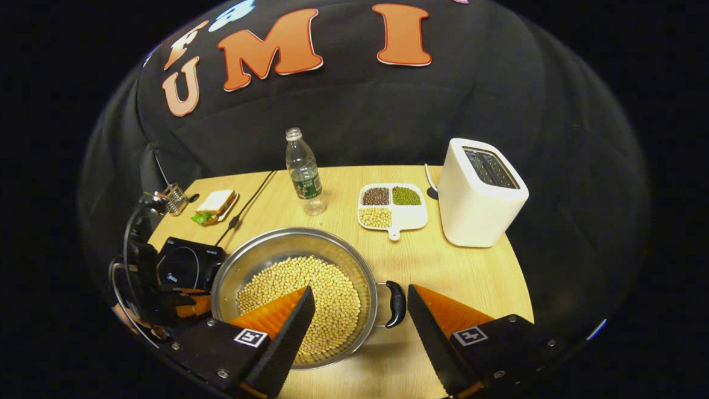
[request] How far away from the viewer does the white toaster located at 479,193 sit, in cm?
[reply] ~25.7 cm.
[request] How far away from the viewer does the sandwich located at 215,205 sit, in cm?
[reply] ~47.0 cm.
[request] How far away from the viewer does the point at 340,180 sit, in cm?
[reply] ~57.3 cm.
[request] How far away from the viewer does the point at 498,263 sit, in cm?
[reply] ~30.3 cm.
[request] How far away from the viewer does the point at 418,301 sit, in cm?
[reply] ~11.9 cm.
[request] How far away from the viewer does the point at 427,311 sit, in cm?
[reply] ~9.8 cm.
